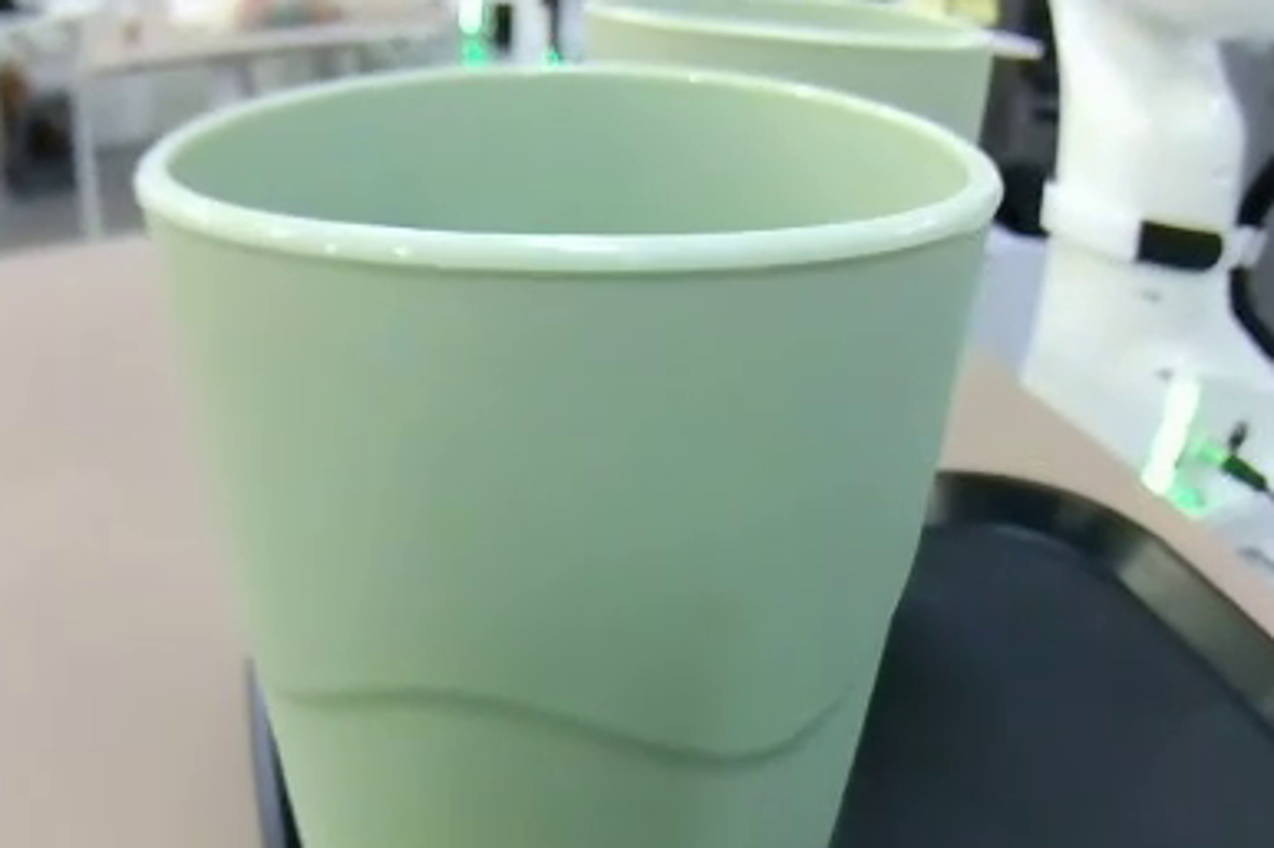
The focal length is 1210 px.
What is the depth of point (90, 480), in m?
0.398
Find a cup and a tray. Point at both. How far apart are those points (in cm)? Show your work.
Cup: at (572, 358), depth ≈ 8.4 cm
Tray: at (1107, 783), depth ≈ 26.0 cm
Gap across the image ≈ 14.5 cm
Depth gap = 26.0 - 8.4 = 17.6 cm
Straight-line distance = √(gap across the image² + depth gap²) = √(14.5² + 17.6²) = 22.8 cm
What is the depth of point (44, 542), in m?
0.362
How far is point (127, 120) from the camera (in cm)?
368.7
